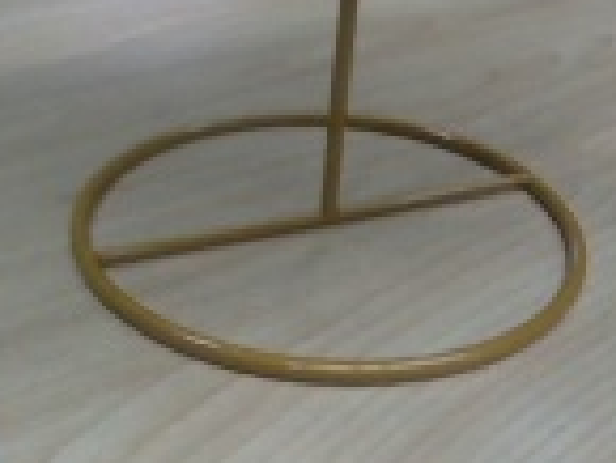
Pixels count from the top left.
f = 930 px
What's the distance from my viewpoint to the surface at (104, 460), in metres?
0.203 metres

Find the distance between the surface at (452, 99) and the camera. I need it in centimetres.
39.4 centimetres

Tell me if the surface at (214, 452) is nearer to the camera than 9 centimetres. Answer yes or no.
no

